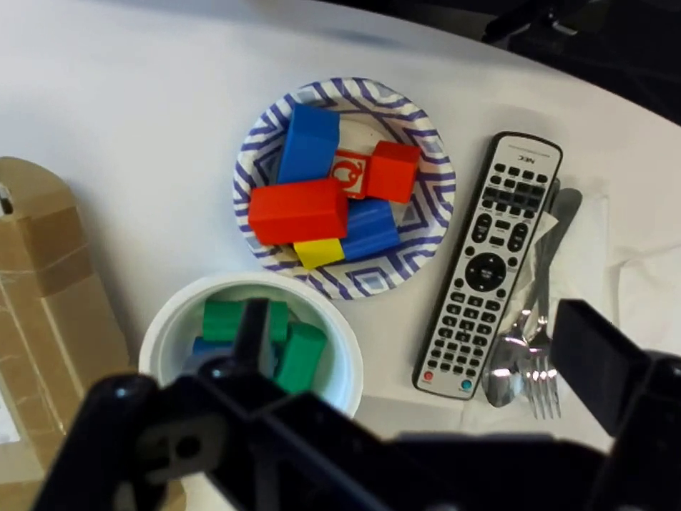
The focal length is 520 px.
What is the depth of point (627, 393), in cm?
12.4
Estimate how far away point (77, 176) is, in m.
0.381
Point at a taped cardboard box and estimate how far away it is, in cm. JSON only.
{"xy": [13, 300], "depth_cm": 33.6}
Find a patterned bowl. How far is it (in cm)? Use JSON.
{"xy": [432, 179], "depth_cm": 36.4}
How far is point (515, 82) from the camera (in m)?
0.371
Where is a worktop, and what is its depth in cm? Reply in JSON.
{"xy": [134, 79], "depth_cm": 36.4}
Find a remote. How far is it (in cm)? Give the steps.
Location: (487, 266)
Endpoints: (440, 395), (531, 135)
Size in the image = sqrt((531 - 440)**2 + (395 - 135)**2) = 275 px
True size ~ 20.4 cm
Distance from the camera = focal length * true size / size in the image = 520 * 20.4 / 275 = 38.6 cm
